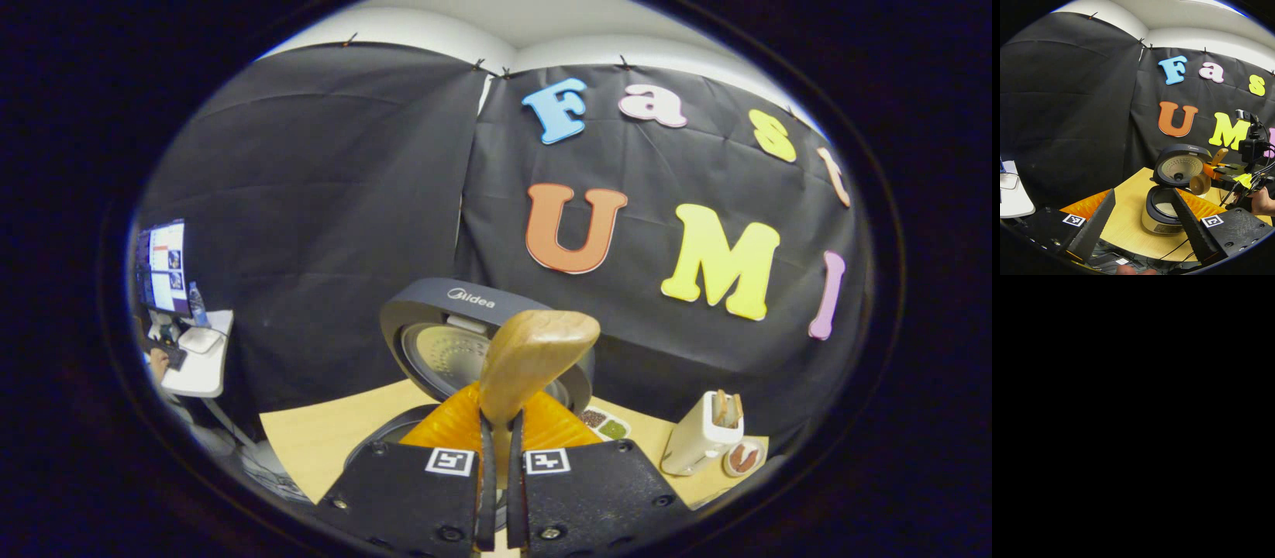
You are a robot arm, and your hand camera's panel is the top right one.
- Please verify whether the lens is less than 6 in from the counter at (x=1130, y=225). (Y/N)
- N
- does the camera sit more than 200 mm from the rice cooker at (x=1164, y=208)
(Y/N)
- Y
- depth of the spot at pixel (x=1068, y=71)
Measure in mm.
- The spot at pixel (x=1068, y=71) sits about 542 mm away.
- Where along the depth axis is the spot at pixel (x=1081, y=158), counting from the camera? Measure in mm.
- Somewhere near 804 mm.
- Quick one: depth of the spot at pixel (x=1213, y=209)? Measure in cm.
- I'd estimate 7.6 cm.
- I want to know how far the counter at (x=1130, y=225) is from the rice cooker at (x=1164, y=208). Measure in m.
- Approximately 0.188 m.
